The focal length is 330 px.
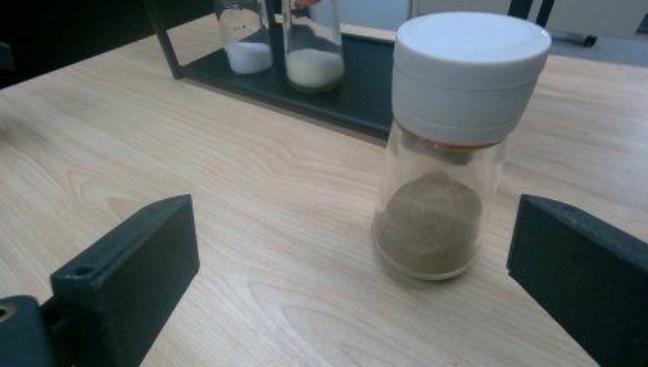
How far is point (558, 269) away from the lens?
0.078 meters

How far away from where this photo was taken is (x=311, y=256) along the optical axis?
0.218m

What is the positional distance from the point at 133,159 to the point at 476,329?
1.029ft

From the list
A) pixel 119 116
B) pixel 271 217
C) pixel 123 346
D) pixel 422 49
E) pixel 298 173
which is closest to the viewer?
pixel 123 346

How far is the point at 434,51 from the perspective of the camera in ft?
0.381

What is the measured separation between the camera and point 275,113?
36.3 cm

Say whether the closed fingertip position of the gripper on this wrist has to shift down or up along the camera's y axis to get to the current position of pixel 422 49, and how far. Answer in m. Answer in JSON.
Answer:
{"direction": "up", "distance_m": 0.054}

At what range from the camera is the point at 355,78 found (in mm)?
393

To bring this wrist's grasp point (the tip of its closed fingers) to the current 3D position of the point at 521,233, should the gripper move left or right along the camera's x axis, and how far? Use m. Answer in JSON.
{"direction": "right", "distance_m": 0.044}

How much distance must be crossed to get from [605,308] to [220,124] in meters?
0.344

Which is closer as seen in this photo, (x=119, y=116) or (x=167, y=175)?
(x=167, y=175)

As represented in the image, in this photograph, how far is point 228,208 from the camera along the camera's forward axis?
0.842 ft

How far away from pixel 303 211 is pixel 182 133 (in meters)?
0.181

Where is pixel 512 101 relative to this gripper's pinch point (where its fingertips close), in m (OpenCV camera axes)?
(0.059, -0.036, 0.006)

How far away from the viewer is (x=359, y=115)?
0.333m

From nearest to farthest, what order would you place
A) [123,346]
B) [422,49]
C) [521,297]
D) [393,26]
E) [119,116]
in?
[123,346] → [422,49] → [521,297] → [119,116] → [393,26]

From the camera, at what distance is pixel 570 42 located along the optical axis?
190.0 cm

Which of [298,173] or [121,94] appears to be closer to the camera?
[298,173]

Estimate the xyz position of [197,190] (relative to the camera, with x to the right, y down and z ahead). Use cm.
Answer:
(-10.4, 0.5, 27.6)

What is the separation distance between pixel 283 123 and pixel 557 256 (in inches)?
11.77

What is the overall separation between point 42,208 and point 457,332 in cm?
32.4

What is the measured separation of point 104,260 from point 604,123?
1.336ft

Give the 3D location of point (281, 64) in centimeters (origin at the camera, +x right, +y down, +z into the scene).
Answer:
(-5.5, -15.6, 43.6)

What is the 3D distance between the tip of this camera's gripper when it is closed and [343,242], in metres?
0.118

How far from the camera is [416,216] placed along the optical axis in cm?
16.6

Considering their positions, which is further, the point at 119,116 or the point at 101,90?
the point at 101,90

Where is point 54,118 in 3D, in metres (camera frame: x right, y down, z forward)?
(-0.320, -0.078, 0.392)
